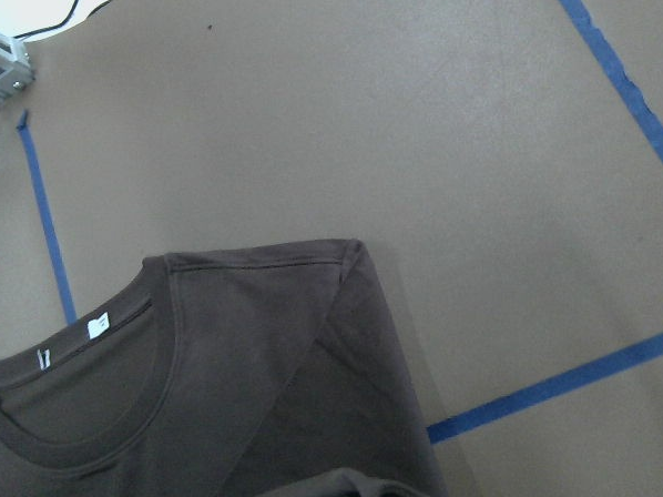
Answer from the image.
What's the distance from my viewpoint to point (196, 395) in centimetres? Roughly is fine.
34cm from the camera.
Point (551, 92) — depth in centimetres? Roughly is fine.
Approximately 30cm.
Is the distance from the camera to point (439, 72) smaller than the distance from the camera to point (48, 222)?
yes
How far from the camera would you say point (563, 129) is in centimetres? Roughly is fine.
30cm or so.
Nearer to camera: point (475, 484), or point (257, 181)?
Point (475, 484), I think.
